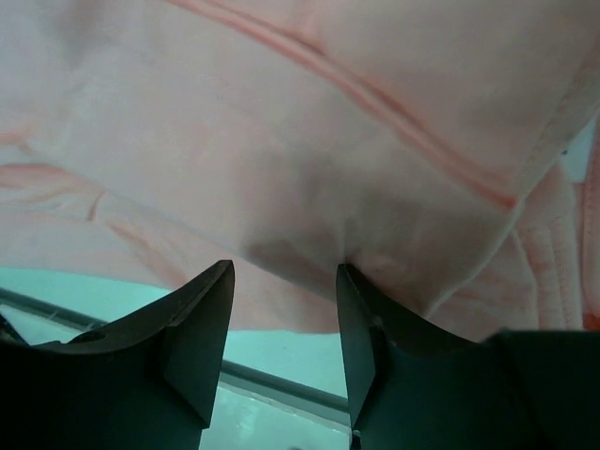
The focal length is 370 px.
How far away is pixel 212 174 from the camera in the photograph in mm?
157

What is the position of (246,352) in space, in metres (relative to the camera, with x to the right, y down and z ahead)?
(-0.039, 0.093, 0.271)

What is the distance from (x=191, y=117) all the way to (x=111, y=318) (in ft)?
0.824

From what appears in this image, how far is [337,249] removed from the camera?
0.496 ft

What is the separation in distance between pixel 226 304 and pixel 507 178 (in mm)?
106

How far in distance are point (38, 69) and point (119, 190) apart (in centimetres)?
6.3

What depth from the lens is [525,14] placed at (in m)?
0.098

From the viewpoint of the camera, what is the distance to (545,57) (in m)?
0.100

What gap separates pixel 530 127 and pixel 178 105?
4.91 inches

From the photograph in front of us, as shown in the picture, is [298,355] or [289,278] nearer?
[289,278]

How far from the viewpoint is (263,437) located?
0.344m

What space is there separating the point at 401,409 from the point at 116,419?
4.7 centimetres

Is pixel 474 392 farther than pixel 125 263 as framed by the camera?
No

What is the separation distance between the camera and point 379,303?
0.101 meters

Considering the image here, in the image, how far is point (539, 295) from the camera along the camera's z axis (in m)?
0.138

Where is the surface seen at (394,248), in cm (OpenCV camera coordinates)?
(3.5, 0.9, 13.8)

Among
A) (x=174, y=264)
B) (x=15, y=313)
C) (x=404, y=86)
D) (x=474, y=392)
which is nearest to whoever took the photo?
(x=474, y=392)

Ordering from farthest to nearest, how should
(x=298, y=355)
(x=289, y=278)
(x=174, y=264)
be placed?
(x=298, y=355), (x=174, y=264), (x=289, y=278)

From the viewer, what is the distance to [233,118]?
14.3cm

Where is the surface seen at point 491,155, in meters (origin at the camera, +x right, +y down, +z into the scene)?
(0.059, -0.022, 0.115)

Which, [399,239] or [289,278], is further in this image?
[289,278]

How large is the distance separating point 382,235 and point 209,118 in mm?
81

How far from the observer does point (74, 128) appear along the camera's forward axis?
17.0 centimetres
